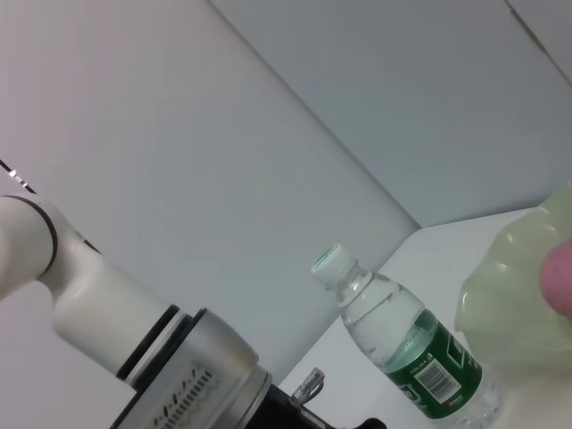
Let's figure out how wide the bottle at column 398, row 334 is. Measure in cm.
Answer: approximately 5.7 cm
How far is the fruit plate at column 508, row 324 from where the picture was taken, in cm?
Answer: approximately 52.0 cm
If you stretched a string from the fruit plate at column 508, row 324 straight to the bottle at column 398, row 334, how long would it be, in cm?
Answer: approximately 11.7 cm
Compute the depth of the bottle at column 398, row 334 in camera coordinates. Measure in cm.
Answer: approximately 45.6 cm
